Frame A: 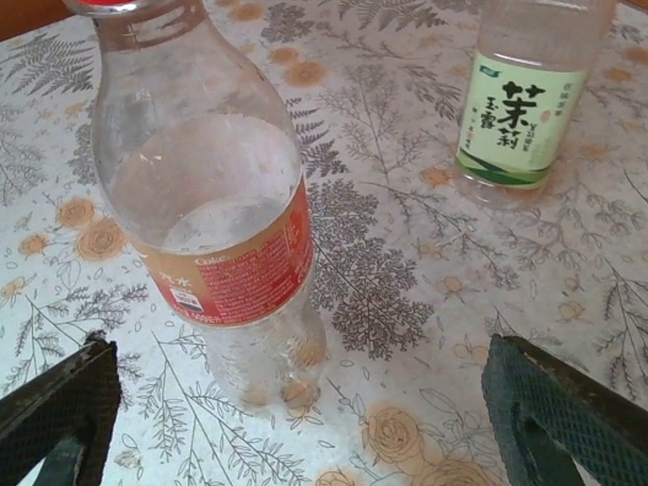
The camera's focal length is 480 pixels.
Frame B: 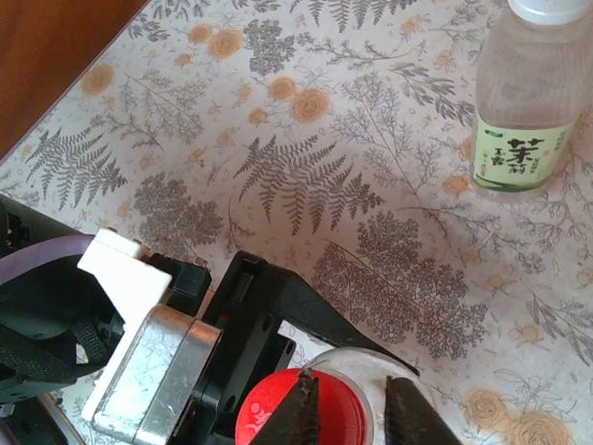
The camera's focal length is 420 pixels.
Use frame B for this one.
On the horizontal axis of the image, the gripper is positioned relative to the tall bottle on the left.
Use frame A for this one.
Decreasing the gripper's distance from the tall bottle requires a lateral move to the left.
